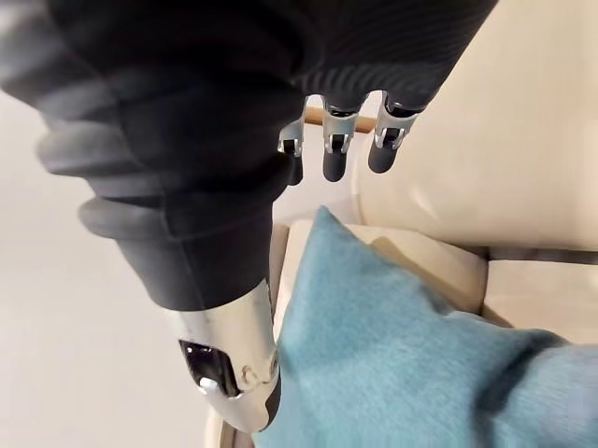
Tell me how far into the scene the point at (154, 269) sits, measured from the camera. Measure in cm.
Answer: About 6.2 cm.
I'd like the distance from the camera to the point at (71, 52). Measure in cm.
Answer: About 3.9 cm.
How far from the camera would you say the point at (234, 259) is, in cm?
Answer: About 6.5 cm.
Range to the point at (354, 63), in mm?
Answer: About 66 mm.
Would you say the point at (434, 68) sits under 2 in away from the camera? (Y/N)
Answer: N.
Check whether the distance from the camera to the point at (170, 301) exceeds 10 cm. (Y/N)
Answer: N.
